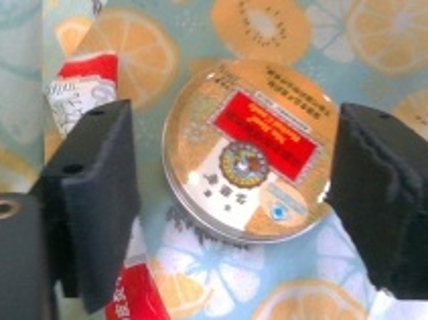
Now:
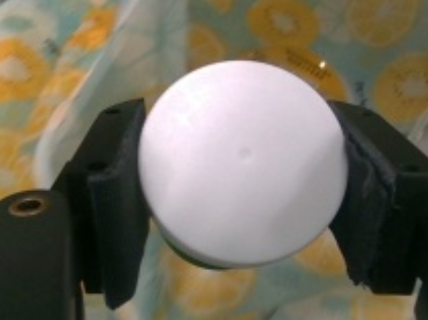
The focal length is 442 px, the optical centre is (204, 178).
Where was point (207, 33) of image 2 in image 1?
[153, 29]
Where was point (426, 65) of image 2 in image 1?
out of view
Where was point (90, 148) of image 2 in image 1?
on the gripper
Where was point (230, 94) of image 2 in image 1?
moved
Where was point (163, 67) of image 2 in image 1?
[0, 126]
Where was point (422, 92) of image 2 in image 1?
out of view
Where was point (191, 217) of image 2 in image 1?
moved
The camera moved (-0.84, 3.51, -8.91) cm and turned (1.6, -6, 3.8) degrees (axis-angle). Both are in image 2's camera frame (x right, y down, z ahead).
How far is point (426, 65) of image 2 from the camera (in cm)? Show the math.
Same point in image 1: out of view, so can't triangulate
Estimated depth ≈ 26.2 cm
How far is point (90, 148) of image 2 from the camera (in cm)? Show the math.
Same point in image 1: it moves with the camera, so can't triangulate
Estimated depth ≈ 7.4 cm
